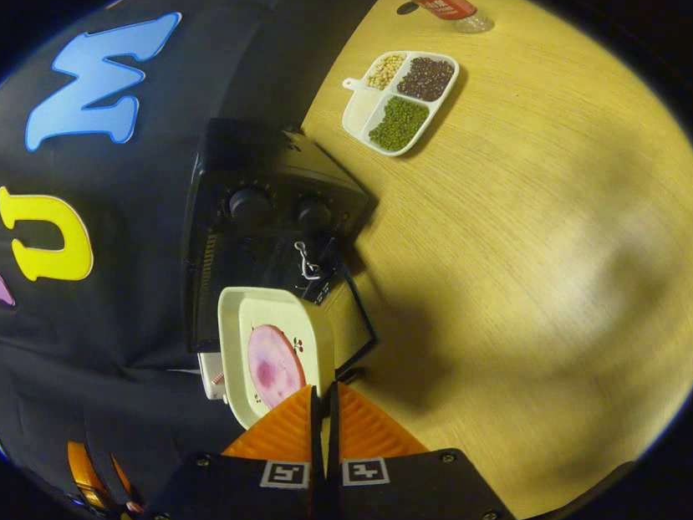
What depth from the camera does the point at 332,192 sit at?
253 millimetres

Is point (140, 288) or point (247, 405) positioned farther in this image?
point (140, 288)

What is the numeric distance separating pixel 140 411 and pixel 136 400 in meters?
0.085

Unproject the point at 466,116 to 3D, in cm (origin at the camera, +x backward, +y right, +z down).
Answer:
(-18.9, 11.0, -14.5)

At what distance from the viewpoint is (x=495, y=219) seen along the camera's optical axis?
0.582 ft

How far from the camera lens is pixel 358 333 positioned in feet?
0.998

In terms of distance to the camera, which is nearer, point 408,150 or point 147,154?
point 408,150

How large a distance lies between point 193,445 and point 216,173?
1330 mm

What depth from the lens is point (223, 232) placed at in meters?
0.230

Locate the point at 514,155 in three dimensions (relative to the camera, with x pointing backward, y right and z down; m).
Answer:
(-0.159, 0.128, -0.091)

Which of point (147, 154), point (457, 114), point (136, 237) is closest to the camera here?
point (457, 114)

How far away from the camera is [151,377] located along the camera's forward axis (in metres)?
0.654

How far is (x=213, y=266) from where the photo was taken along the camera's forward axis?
254 mm

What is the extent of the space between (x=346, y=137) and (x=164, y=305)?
661mm

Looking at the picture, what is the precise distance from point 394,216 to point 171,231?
50.0cm

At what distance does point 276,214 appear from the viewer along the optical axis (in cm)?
23.9

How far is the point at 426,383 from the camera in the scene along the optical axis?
21.8cm

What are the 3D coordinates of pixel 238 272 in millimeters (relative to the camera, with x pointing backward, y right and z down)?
(-279, -118, 15)

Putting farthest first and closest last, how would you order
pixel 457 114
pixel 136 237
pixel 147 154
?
pixel 136 237
pixel 147 154
pixel 457 114

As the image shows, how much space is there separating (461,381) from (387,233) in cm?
17.7

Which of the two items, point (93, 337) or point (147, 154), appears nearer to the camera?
point (147, 154)

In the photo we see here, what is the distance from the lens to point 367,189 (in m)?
0.306

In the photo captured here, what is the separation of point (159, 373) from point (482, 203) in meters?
0.998
